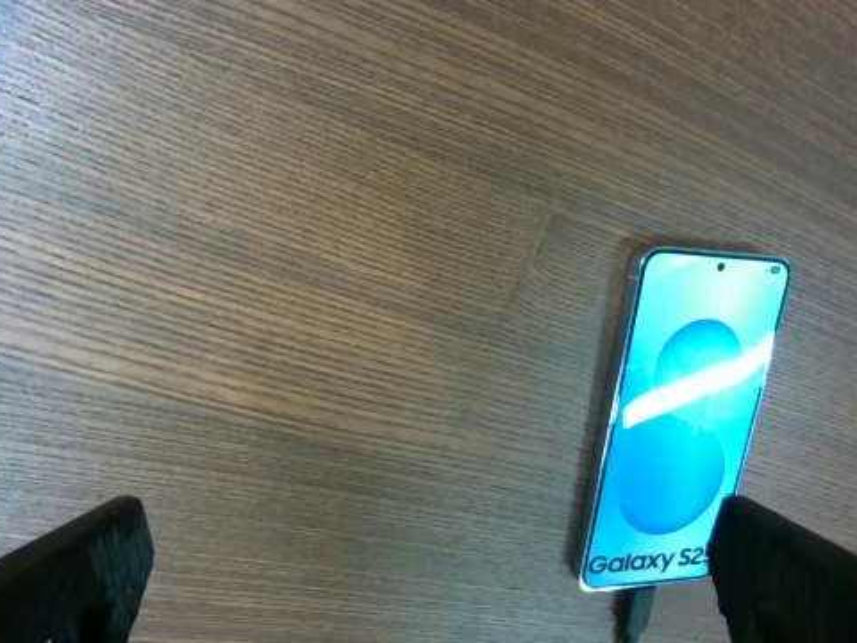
Report the depth value at the phone. (in mm) Reply in plain English.
The camera is 232 mm from the phone.

What is the longest measurement of the phone? (in mm) Reply in plain English.
Around 144 mm long.

